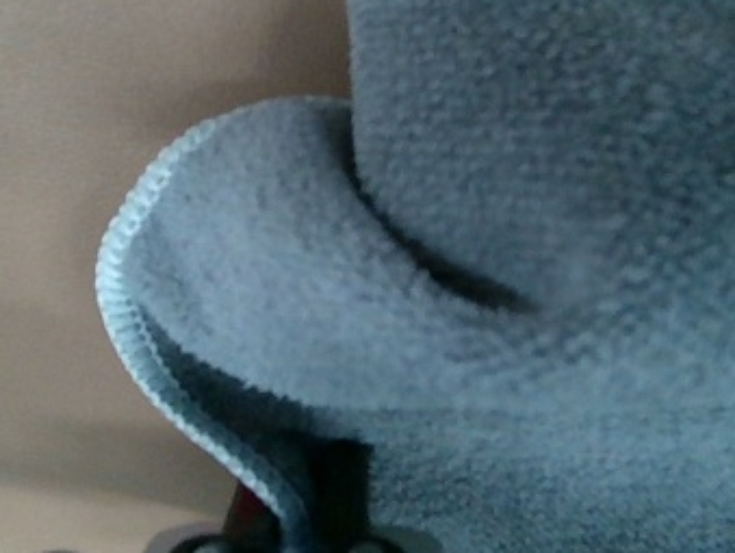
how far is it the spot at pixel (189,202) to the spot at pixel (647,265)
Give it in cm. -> Around 6.5 cm.
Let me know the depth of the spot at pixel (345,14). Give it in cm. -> I'd estimate 12.2 cm.
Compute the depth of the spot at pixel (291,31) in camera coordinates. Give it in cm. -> It's 12.3 cm away.
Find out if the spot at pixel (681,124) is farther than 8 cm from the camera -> yep
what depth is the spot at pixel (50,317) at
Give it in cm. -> About 14.6 cm from the camera.
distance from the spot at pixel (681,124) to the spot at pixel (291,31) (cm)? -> Around 5.7 cm.
